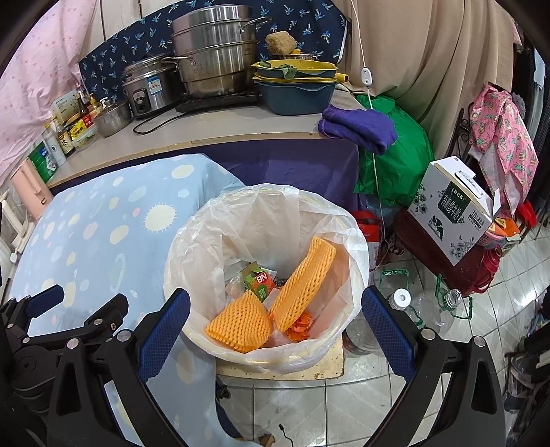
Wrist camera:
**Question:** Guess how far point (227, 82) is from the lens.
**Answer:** 53.9 centimeters

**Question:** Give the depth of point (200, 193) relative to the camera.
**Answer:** 39.3 centimeters

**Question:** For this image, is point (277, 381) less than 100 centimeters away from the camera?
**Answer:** Yes

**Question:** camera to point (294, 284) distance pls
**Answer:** 30.3 centimeters

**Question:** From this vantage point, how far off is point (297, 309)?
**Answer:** 26.2 centimeters

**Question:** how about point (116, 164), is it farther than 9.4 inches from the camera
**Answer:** Yes

